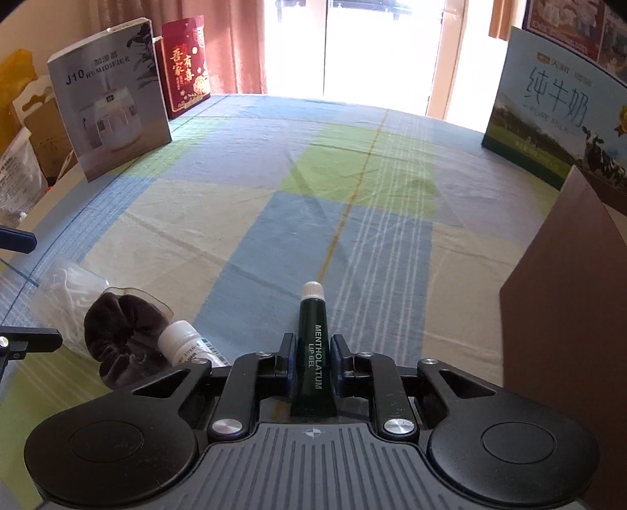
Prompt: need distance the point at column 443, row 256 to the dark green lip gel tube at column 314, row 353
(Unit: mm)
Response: The Euclidean distance from the point at column 443, row 256 to the dark green lip gel tube at column 314, row 353 measures 143 mm.

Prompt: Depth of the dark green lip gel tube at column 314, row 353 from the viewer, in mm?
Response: The distance between the lens and the dark green lip gel tube at column 314, row 353 is 122 mm.

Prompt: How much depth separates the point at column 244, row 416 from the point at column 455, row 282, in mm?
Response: The depth gap between the point at column 244, row 416 and the farther point at column 455, row 282 is 136 mm.

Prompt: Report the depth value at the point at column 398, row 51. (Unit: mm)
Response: The image puts the point at column 398, row 51 at a depth of 1034 mm.

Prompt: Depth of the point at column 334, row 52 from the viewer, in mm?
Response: Looking through the camera, the point at column 334, row 52 is about 1109 mm away.

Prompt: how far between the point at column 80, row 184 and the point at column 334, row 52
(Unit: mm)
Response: As the crow flies, the point at column 80, row 184 to the point at column 334, row 52 is 1305 mm.

